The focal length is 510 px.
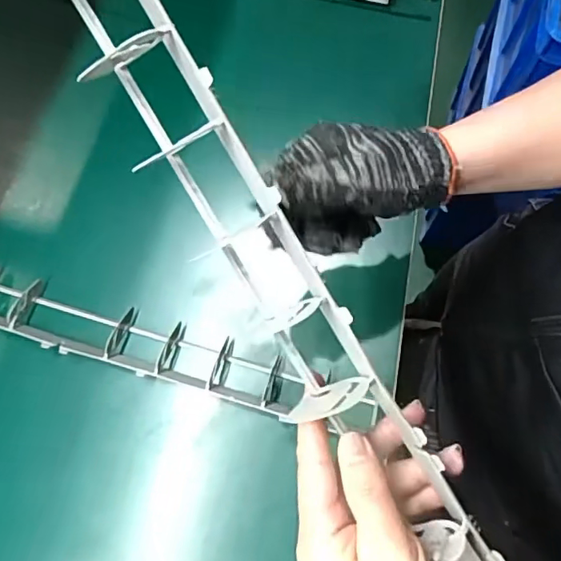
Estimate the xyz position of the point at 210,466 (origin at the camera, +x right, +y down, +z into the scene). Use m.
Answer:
(-0.055, 0.149, 0.473)

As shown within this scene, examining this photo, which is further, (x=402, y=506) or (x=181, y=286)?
(x=181, y=286)

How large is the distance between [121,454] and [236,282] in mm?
171

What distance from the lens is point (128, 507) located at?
0.475m

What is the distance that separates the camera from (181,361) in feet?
1.603

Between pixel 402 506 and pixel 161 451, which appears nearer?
pixel 402 506

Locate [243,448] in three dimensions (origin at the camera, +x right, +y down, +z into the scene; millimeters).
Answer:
(-28, 135, 471)

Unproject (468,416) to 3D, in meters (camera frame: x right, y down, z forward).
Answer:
(0.166, 0.114, 0.463)

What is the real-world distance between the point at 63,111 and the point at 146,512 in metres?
0.402

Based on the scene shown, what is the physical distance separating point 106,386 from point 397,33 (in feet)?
1.665

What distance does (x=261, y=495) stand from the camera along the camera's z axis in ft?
1.522

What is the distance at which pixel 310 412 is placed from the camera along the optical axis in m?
0.263

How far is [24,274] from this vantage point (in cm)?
51.6

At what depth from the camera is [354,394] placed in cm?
25.5

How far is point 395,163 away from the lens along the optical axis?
0.909ft

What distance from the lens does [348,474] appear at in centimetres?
27.4

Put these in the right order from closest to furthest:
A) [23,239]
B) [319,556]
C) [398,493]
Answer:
[319,556] < [398,493] < [23,239]

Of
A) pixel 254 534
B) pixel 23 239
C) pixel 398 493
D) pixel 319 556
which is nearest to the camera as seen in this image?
pixel 319 556

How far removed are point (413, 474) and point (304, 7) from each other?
1.740ft

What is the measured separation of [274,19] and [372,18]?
129 millimetres

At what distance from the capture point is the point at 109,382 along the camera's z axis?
49.1cm

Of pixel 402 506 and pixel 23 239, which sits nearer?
pixel 402 506
